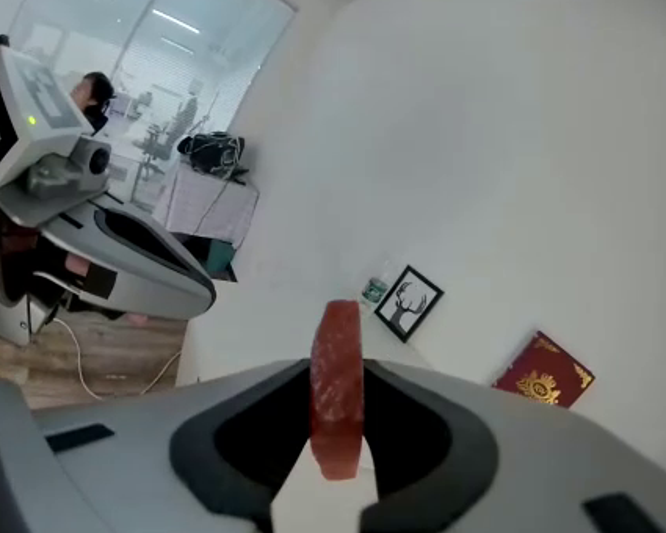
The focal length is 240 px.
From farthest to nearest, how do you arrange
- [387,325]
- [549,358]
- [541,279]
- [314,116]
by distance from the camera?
[314,116], [387,325], [541,279], [549,358]

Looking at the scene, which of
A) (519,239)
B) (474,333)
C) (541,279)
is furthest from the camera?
(474,333)

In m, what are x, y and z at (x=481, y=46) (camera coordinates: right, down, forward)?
(0.545, -0.798, 0.559)

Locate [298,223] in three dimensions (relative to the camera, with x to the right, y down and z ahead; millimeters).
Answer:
(-189, -234, 1260)

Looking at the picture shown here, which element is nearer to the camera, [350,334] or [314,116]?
[350,334]

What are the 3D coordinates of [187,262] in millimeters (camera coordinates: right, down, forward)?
(-99, -1, 146)

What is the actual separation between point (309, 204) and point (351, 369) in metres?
1.179

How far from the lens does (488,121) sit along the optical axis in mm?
569

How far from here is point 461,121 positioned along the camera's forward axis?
2.084ft

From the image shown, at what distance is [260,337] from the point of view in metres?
0.453

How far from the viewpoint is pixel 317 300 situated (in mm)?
706

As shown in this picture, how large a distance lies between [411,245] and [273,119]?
1804mm

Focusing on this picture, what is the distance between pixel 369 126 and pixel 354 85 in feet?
1.193

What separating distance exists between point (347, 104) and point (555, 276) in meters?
1.200

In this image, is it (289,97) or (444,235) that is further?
(289,97)

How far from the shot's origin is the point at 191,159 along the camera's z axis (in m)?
1.413

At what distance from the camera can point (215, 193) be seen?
1.523m

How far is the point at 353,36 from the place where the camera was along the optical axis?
3.789 feet

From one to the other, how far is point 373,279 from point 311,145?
0.993 m

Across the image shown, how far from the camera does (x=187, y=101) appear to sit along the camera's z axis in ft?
5.045

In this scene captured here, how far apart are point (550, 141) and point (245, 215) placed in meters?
1.827

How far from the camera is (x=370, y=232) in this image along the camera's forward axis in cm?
88.2

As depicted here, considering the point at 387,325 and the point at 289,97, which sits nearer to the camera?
the point at 387,325
